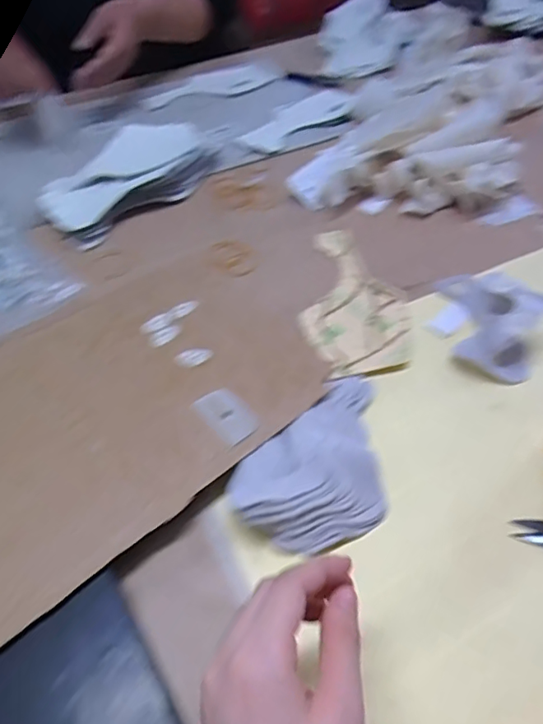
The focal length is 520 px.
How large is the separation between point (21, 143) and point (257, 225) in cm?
37.9

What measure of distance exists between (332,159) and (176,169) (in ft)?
0.60

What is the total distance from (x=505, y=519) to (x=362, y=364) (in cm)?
16.1

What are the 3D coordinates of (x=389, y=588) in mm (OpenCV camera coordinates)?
(77, 148, 341)

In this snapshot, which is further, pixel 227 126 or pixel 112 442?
pixel 227 126

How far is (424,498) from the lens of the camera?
378mm

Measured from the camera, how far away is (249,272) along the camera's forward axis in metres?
0.54

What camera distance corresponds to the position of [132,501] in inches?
14.12

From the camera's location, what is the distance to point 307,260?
0.55 meters

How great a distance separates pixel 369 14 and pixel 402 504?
34.02 inches

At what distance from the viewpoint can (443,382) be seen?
1.439ft

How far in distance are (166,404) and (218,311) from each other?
0.12m

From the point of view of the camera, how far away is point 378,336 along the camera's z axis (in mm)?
470

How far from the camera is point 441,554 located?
35.5 centimetres

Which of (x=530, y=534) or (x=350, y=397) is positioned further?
(x=350, y=397)

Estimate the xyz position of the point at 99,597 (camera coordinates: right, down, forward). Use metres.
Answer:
(-0.108, 0.147, 0.326)

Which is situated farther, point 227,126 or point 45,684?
point 227,126

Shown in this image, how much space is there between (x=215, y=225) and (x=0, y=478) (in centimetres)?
34.6

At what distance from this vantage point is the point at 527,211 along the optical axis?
0.57 m

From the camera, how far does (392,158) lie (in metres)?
0.59

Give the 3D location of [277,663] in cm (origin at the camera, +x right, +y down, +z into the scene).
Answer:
(0.3, 12.2, 21.2)

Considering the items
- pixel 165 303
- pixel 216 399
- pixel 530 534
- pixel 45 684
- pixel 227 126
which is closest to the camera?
pixel 45 684

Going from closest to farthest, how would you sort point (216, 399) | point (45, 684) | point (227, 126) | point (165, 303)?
point (45, 684), point (216, 399), point (165, 303), point (227, 126)
